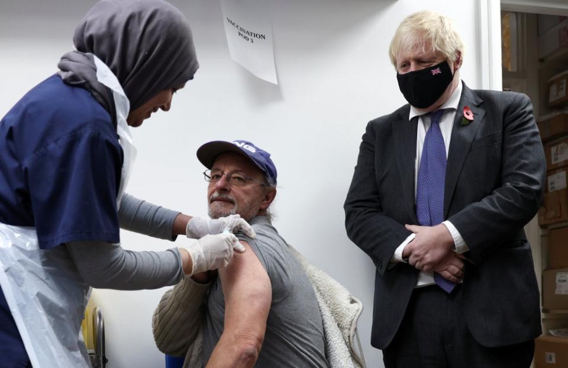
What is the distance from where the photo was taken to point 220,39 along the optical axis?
2.55m

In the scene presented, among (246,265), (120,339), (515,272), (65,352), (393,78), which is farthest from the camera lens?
(393,78)

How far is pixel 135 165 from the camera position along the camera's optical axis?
7.89 feet

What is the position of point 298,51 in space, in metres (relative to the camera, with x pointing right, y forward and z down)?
(0.06, 2.66, -0.55)

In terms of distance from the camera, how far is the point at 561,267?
405cm

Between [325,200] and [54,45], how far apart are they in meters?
1.20

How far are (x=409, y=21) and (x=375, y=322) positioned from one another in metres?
1.01

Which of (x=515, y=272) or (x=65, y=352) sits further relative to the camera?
(x=515, y=272)

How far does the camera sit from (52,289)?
119 cm

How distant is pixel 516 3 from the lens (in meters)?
2.90

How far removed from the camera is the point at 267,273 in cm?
163

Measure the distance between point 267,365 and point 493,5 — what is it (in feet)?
6.35

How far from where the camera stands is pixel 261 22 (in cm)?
260

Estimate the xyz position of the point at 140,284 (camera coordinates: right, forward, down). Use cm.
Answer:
(-28, 124, 20)

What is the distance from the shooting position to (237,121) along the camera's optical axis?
8.33 ft

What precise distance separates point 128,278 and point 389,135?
1.28 m

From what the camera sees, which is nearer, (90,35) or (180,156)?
(90,35)

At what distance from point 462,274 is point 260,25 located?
1305mm

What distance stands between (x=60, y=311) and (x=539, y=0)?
2.60 meters

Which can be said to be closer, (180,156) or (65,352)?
(65,352)

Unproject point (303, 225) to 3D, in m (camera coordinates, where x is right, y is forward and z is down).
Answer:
(0.08, 2.56, 0.17)

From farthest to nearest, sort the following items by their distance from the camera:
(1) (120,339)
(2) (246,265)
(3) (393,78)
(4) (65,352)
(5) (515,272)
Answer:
(3) (393,78) > (1) (120,339) > (5) (515,272) > (2) (246,265) > (4) (65,352)

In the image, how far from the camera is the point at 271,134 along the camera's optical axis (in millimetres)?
2568
